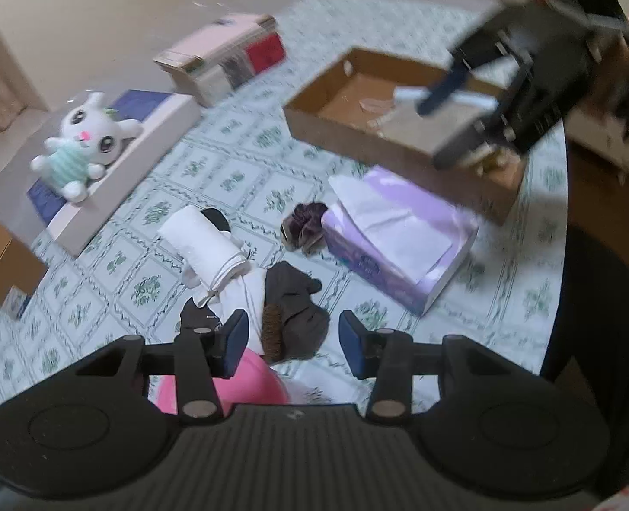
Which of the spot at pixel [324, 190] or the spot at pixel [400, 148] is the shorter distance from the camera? the spot at pixel [400, 148]
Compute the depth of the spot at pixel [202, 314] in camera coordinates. 339mm
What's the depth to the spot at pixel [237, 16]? 595mm
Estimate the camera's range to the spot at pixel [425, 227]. 286mm
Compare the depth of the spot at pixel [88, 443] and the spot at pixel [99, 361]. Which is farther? the spot at pixel [99, 361]
